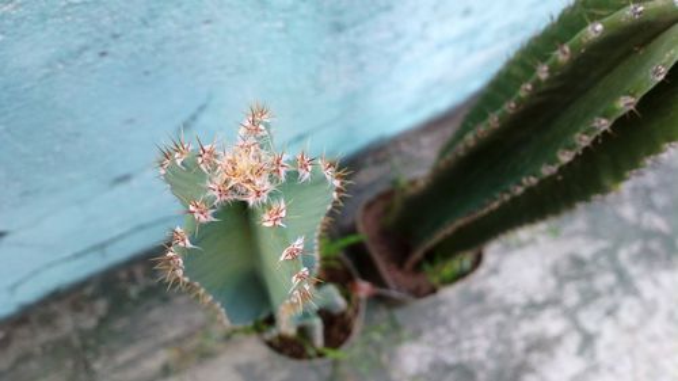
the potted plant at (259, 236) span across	14.4 centimeters
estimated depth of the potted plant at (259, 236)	77.2 centimeters
